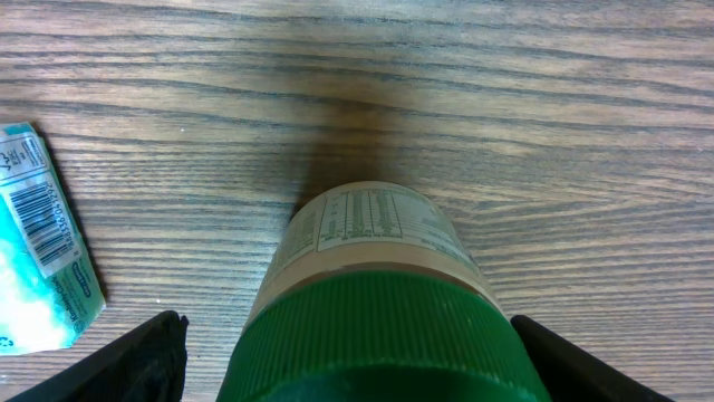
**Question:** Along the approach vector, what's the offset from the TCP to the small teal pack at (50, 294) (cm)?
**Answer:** Still 2.3 cm.

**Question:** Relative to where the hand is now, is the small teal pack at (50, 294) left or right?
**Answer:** Confirmed: left.

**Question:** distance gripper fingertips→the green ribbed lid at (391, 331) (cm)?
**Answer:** My estimate: 3.6 cm.

